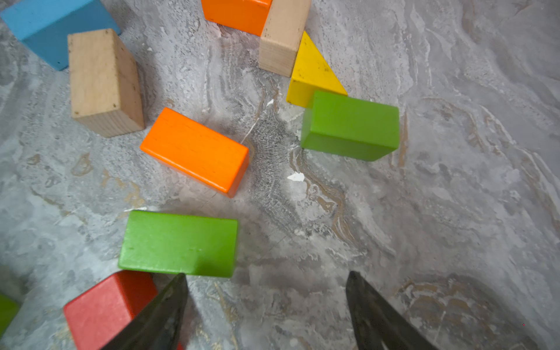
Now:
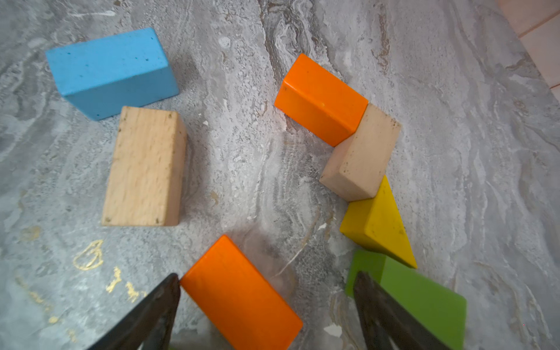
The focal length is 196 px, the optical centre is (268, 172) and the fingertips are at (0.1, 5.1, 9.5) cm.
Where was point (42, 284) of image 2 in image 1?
[52, 192]
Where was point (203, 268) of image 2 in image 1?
[155, 132]
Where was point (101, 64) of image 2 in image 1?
[42, 10]
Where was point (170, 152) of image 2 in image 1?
[113, 57]
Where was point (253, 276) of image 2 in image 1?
[197, 126]
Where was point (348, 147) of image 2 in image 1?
[266, 17]
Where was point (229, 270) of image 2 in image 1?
[176, 128]
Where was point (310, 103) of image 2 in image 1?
out of view
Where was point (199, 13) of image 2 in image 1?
out of view
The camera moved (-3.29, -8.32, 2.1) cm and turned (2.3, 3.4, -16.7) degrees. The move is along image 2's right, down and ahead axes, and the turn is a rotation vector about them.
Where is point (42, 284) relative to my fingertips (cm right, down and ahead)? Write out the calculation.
In image 1: (52, 192)
Lens distortion: small
Corrected for the turn = (52, 192) rotated by (-2.3, -3.4, 16.7) degrees = (27, 132)
Shift in y = 132 − 284 = -152 px
Pixels from centre = 132 − 172 = -40 px
Depth = (focal length × move down − pixels from centre × move ahead) / shift = (196 × (-8.32) − (-40) × 2.1) / (-152) = (-1630.72 − (-84)) / (-152) = -1546.72 / (-152) = 10.2 cm
Right of the camera ≈ -11.8 cm
Down from the camera ≈ 5.5 cm
Offset = (right, down, depth) − fingertips = (-11.8, 5.5, 10.2) − (0.1, 5.1, 9.5) = (-11.9, 0.4, 0.7) cm
If I closed now, would that point be between the fingertips? no
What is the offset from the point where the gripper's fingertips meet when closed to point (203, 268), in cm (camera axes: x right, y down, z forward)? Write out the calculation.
In image 1: (155, 132)
Lens distortion: small
Corrected for the turn = (155, 132) rotated by (-2.3, -3.4, 16.7) degrees = (156, 106)
Shift in y = 106 − 268 = -162 px
Pixels from centre = 106 − 172 = -66 px
Depth = (focal length × move down − pixels from centre × move ahead) / shift = (196 × (-8.32) − (-66) × 2.1) / (-162) = (-1630.72 − (-138.6)) / (-162) = -1492.12 / (-162) = 9.2 cm
Right of the camera ≈ -3.1 cm
Down from the camera ≈ 4.2 cm
Offset = (right, down, depth) − fingertips = (-3.1, 4.2, 9.2) − (0.1, 5.1, 9.5) = (-3.2, -0.9, -0.3) cm
If I closed now, would that point be between the fingertips? maybe
